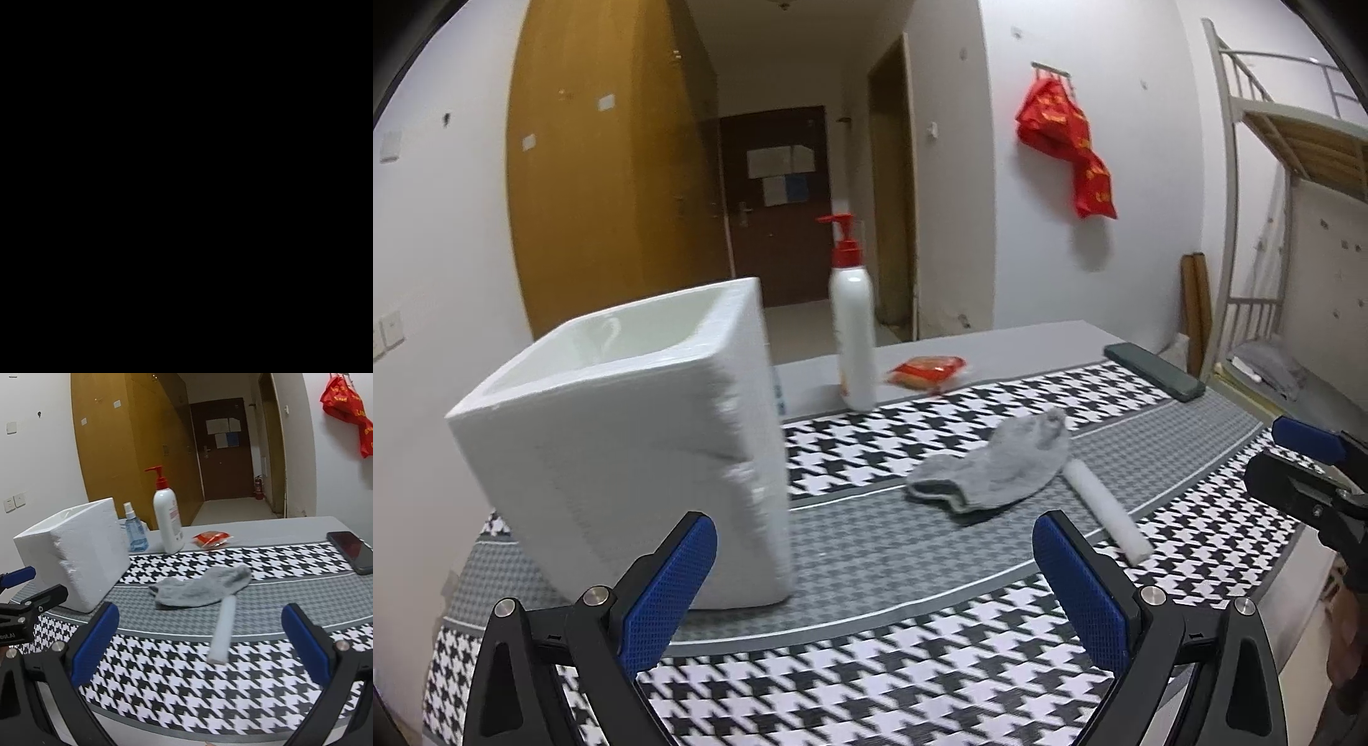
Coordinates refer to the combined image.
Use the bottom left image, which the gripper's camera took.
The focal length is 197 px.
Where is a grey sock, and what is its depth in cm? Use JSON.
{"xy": [202, 587], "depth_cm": 30.8}
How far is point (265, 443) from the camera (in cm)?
264.6
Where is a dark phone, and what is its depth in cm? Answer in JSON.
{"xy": [354, 551], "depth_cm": 31.2}
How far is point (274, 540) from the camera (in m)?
0.439
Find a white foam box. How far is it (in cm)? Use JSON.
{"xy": [77, 553], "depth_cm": 27.8}
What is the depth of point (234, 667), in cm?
18.7
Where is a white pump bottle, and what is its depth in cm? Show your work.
Location: (167, 524)
Edges: (156, 466), (176, 552)
Size in the image = sqrt((176 - 156)**2 + (552 - 466)**2) = 88 px
Real size ~ 20.0 cm
Distance from the camera = focal length * real size / size in the image = 197 * 20.0 / 88 = 44.8 cm
